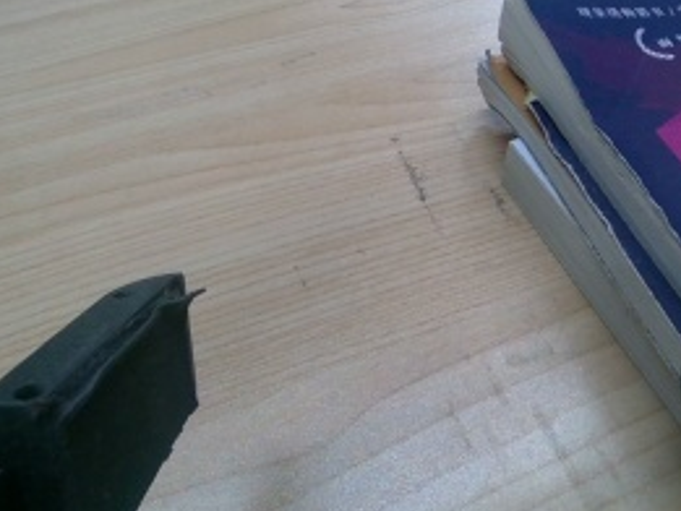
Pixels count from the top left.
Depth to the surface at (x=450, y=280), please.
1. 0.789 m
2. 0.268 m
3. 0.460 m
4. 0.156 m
4
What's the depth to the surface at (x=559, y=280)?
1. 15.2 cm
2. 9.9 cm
1
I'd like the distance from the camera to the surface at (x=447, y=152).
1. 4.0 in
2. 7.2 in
2
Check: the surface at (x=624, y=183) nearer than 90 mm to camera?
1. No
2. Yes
1
